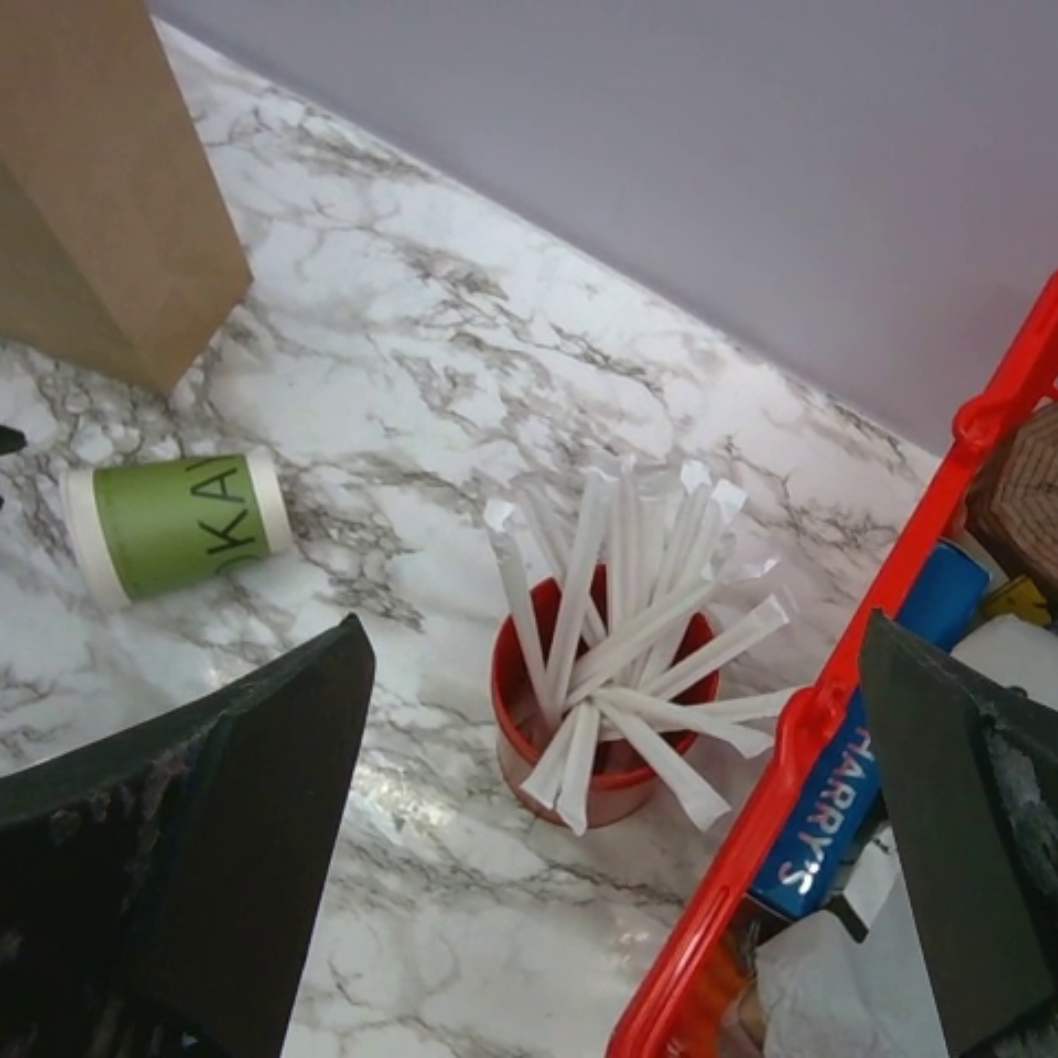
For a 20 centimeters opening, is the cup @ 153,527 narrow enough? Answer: yes
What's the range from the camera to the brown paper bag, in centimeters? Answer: roughly 47.3 centimeters
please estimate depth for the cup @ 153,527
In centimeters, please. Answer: roughly 48.3 centimeters
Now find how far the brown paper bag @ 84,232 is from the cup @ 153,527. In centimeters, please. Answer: roughly 16.7 centimeters
